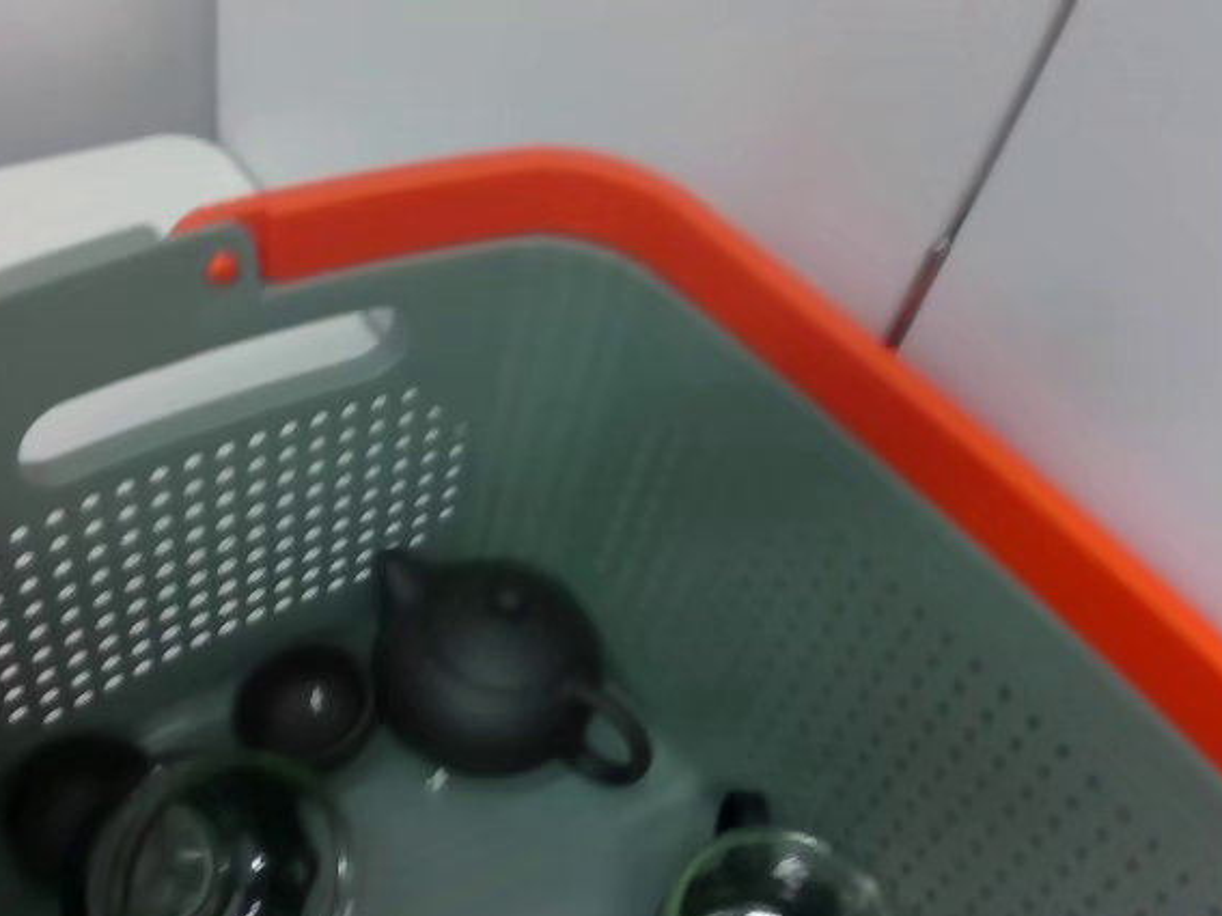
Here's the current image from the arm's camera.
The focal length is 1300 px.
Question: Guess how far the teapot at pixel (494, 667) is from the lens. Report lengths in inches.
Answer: 17.7 in or so.

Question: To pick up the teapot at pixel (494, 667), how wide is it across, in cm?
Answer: The teapot at pixel (494, 667): about 8.4 cm.

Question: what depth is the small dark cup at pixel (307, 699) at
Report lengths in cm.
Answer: 44.5 cm from the camera.

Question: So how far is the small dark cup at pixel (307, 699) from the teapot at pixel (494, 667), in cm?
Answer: roughly 6.5 cm

